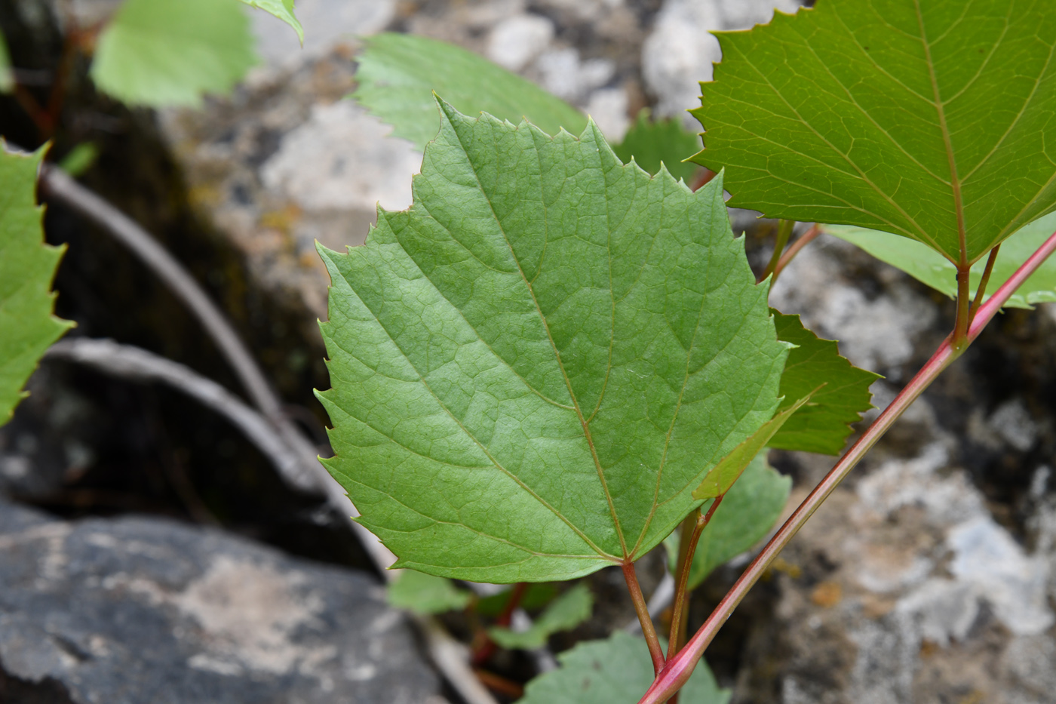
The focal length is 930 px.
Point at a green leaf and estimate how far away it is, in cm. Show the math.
Pixel: (540, 358)
Edge pixels: (396, 551), (670, 179)
Size in pixels = sqrt((670 - 396)**2 + (551 - 179)**2) = 462 px
Physical size ~ 8.0 cm
Distance = focal length * physical size / size in pixels = 930 * 8.0 / 462 = 16.1 cm
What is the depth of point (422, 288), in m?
0.162
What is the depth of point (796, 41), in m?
0.148
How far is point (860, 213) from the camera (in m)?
0.169
